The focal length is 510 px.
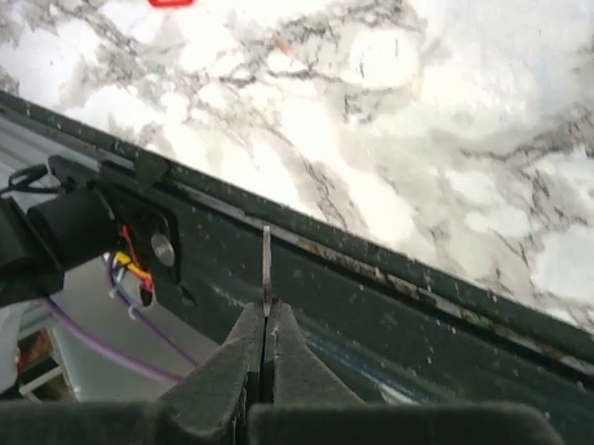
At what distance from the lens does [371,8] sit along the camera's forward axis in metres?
0.218

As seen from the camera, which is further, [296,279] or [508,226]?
[296,279]

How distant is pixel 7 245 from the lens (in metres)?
0.361

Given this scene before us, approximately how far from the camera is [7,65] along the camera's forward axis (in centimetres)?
50.2

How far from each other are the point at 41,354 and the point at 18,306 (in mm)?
2336

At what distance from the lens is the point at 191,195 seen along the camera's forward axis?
0.383 metres

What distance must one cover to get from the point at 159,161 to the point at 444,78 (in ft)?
0.818

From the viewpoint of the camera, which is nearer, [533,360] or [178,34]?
[533,360]

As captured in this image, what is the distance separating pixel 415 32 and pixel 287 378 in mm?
167

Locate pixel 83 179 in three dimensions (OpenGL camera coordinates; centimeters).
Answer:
(-19.6, 3.9, -46.4)

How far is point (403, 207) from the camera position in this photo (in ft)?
0.804

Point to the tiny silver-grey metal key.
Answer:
[265, 265]

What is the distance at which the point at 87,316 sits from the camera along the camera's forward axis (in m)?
0.645

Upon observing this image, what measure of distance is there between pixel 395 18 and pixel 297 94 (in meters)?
0.067

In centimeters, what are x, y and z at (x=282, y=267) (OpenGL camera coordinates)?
(-1.0, -3.0, -33.0)

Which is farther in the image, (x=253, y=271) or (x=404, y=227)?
(x=253, y=271)

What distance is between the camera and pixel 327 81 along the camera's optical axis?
0.247 meters

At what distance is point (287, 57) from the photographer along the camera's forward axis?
258 mm
